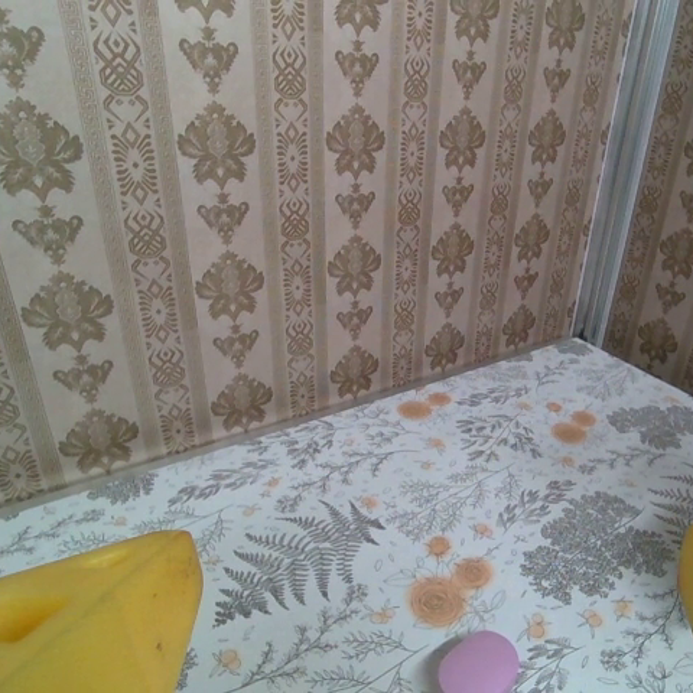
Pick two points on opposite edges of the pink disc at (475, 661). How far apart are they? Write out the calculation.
Real size ≈ 5.2 cm
Edges: (441, 661), (520, 661)
Size in pixels = 520 - 441 = 79 px
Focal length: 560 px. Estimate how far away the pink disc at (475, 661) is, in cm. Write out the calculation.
Distance from the camera = focal length * real size / size in pixels = 560 * 5.2 / 79 = 36.9 cm
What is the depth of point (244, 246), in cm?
55.7
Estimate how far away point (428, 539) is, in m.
0.491
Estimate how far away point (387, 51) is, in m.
0.562
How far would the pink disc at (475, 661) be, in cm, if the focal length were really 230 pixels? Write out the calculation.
Distance from the camera = focal length * real size / size in pixels = 230 * 5.2 / 79 = 15.1 cm
